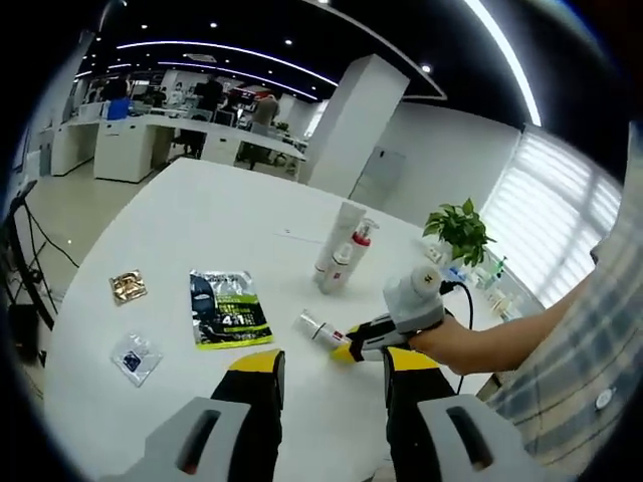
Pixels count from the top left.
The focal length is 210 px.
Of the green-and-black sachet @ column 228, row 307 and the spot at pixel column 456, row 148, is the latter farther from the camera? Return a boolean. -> true
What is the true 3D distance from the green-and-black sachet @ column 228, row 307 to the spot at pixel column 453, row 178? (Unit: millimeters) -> 2865
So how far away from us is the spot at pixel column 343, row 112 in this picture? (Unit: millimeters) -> 2277
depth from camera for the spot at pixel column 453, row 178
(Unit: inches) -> 90.4
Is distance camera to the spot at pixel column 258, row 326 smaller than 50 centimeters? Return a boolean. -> true
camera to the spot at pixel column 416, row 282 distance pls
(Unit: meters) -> 0.217
